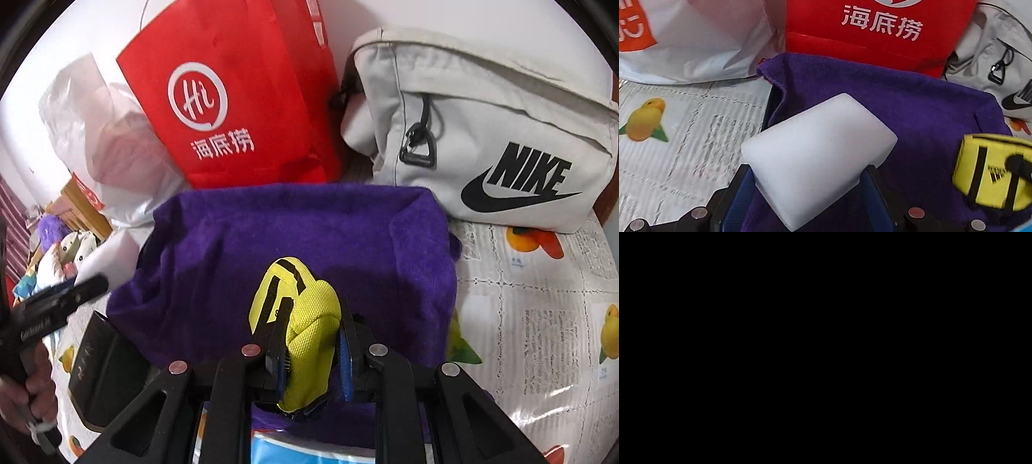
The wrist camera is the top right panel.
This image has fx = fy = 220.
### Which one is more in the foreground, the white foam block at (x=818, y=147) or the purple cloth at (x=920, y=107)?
The white foam block

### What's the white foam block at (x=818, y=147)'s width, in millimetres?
About 52 millimetres

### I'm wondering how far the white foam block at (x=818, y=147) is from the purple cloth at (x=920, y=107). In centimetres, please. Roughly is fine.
About 22 centimetres

